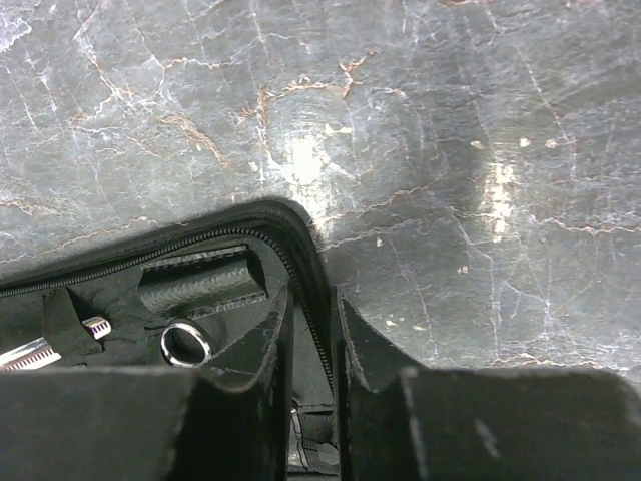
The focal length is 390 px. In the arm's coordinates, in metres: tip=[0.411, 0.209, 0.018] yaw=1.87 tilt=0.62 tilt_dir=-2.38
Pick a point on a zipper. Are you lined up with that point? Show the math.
Zipper: at (272, 219)
Where the gripper would land if lowered straight down: (313, 296)
Error right in the picture ≈ -0.016 m
Error up in the picture ≈ 0.029 m
Picture right, in the arm's axes = (cos(yaw), sin(yaw)) = (cos(1.87), sin(1.87)) = (-0.295, 0.956)
Picture up, in the arm's axes = (-sin(yaw), cos(yaw)) = (-0.956, -0.295)
Move = error right × picture right + error up × picture up = -0.016 × (-0.295, 0.956) + 0.029 × (-0.956, -0.295) = (-0.023, -0.024) m
New position = tip + move = (0.411, 0.209) + (-0.023, -0.024) = (0.388, 0.185) m
Length of the move = √((-0.023)² + (-0.024)²) = 0.033 m
Lined up (within 0.02 m)? 0.033 ≥ 0.02, so no
